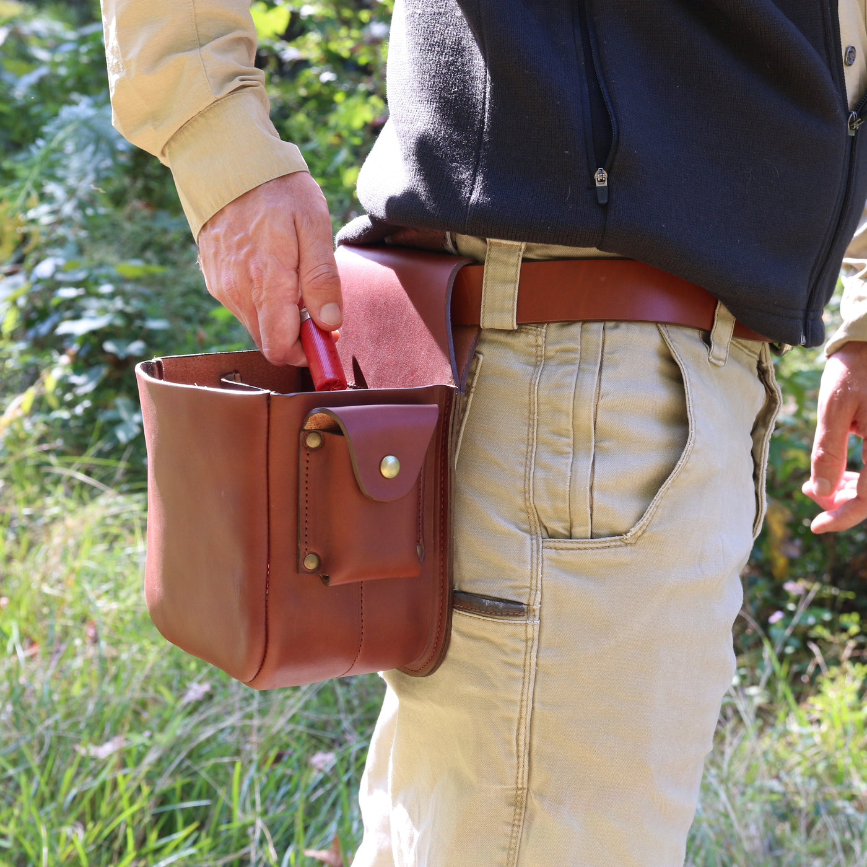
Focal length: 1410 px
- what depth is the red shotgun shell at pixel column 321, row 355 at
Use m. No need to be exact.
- 0.87 metres
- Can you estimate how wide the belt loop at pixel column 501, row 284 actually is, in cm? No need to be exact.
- 2 centimetres
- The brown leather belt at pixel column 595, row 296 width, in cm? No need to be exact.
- 4 centimetres
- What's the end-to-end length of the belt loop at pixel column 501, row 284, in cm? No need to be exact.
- 5 centimetres
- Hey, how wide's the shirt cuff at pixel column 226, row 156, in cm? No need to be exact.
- 7 centimetres
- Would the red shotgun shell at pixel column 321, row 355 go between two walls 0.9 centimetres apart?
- Nope
